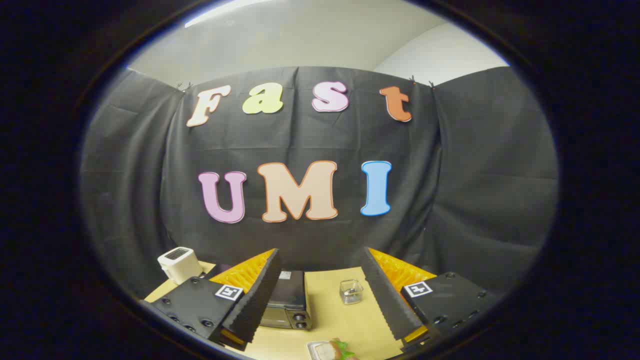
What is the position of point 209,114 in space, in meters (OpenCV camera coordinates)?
(-0.666, -0.481, 0.690)

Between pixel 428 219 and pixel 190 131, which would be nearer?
pixel 190 131

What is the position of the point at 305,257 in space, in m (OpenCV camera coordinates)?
(-0.093, 0.426, 0.781)

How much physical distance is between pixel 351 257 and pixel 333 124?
800mm

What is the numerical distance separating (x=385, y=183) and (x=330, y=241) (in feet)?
1.451

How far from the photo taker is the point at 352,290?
50.3 cm

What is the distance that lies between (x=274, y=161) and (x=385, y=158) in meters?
0.551

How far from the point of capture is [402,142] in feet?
2.615

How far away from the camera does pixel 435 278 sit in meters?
0.064

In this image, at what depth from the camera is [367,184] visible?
0.789m

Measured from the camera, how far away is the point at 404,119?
0.771 metres

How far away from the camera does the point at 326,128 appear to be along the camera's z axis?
752 millimetres

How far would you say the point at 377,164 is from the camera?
0.785 meters

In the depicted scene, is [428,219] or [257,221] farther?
[428,219]

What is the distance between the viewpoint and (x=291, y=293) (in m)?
0.372

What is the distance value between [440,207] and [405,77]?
1151 millimetres

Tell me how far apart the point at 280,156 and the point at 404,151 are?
2.134ft

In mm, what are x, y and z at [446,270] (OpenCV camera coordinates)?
(729, 569, 633)

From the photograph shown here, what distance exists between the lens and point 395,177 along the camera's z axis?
806 millimetres

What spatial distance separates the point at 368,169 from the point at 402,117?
416 mm
